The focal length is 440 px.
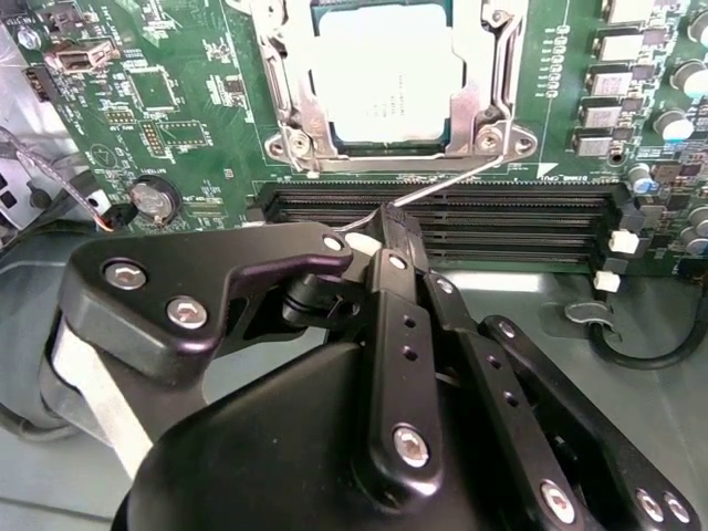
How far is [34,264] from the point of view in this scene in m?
0.251

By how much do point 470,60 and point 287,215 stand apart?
9.7cm

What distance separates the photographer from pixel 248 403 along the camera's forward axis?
6.7cm

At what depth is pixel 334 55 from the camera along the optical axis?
0.140m

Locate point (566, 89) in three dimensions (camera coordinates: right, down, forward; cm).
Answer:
(6.9, -5.6, 14.0)

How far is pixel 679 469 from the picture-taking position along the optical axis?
5.43 inches

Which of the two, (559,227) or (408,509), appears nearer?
(408,509)

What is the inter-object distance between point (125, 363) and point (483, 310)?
0.155m

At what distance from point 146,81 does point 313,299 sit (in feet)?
0.389

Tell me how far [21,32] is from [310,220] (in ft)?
0.423

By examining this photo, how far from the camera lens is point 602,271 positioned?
6.60 inches

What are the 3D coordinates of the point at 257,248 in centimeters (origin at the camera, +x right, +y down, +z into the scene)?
(-2.2, -0.3, 9.9)

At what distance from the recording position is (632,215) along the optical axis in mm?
145

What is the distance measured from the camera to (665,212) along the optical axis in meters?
0.163

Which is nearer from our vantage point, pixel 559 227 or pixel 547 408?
pixel 547 408

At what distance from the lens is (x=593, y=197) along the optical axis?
6.32 inches

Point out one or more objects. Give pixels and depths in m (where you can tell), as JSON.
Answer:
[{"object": "green motherboard", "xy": [166, 100], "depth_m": 0.171}, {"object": "cpu cover", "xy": [279, 89], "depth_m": 0.153}, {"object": "round coin battery", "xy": [153, 200], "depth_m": 0.202}, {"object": "thin wire locking lever", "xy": [443, 185]}]
